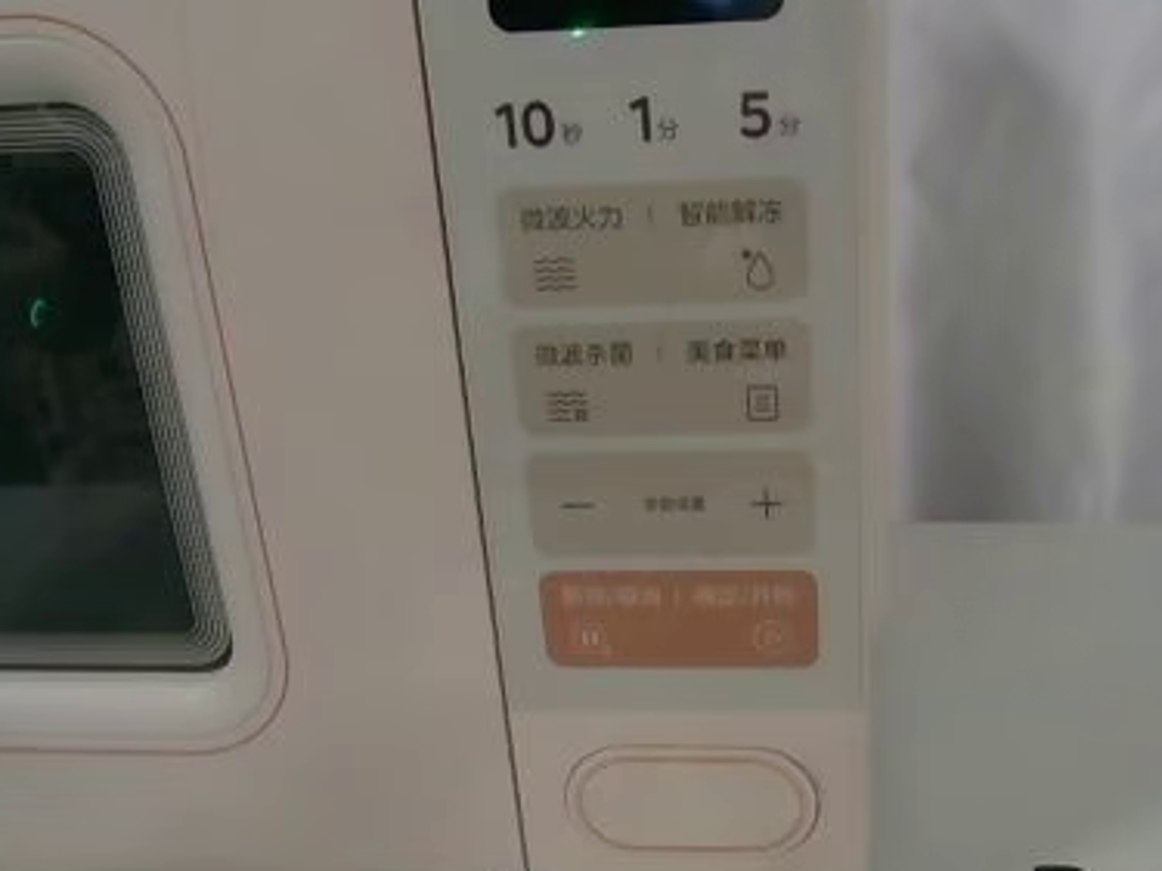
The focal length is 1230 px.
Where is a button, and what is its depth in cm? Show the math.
Pixel: (639, 798)
Edge pixels: (571, 799), (816, 799)
Apparent size = 816 - 571 = 245 px
Actual size ≈ 5.6 cm
Depth = focal length * actual size / apparent size = 1230 * 5.6 / 245 = 28.1 cm
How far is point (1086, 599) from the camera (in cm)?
44.9
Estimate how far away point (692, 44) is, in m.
0.215
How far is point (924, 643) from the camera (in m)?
0.424
